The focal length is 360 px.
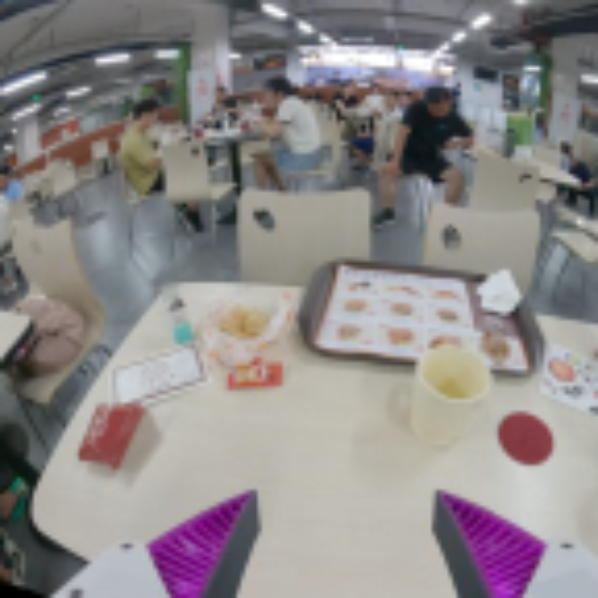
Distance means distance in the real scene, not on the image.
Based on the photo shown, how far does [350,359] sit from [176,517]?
1.123ft

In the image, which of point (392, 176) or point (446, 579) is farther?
point (392, 176)

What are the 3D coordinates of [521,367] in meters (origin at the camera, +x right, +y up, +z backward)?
(0.362, -0.102, -0.508)

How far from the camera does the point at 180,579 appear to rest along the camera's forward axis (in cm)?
7.3

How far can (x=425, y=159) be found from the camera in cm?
241.6

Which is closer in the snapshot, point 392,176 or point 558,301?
point 558,301

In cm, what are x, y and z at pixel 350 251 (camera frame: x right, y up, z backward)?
(13.1, 12.7, -93.5)

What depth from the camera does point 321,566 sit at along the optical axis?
297mm

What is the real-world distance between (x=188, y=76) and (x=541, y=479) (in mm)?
7324

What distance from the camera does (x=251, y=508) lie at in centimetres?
11.9

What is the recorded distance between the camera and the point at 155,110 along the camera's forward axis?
230.4 centimetres

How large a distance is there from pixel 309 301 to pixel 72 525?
528mm

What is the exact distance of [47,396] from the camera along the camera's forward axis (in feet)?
3.004

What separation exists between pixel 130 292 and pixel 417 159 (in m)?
2.202

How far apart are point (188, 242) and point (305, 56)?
521.9cm

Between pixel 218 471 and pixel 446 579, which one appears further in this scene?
pixel 218 471

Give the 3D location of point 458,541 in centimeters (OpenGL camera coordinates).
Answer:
(5.0, -7.7, -8.8)

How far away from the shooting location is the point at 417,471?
382 millimetres

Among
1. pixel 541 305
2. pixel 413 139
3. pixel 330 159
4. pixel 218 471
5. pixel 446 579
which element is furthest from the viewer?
pixel 330 159

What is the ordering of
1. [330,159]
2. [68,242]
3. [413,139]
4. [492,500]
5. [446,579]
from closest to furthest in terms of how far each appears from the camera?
1. [446,579]
2. [492,500]
3. [68,242]
4. [413,139]
5. [330,159]

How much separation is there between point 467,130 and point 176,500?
2.660 m

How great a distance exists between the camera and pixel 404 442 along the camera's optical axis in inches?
16.48

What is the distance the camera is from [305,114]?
2358 mm
